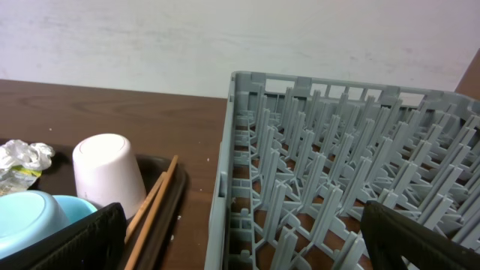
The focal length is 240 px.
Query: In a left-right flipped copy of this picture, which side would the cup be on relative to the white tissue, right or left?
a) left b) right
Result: a
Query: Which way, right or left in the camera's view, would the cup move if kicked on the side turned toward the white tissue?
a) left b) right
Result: b
